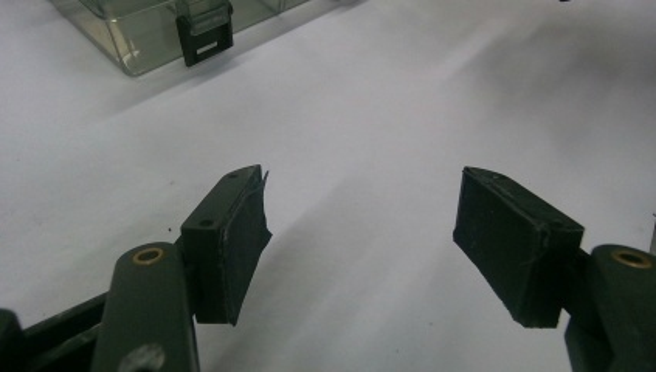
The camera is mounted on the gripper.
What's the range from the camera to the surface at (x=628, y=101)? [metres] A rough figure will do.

Close to 0.25 metres.

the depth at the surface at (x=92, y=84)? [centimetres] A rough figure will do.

Roughly 15 centimetres from the viewpoint.

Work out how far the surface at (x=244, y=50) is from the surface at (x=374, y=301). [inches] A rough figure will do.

About 6 inches, straight-line.

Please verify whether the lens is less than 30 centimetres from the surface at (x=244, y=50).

Yes.

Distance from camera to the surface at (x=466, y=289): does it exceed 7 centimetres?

Yes.

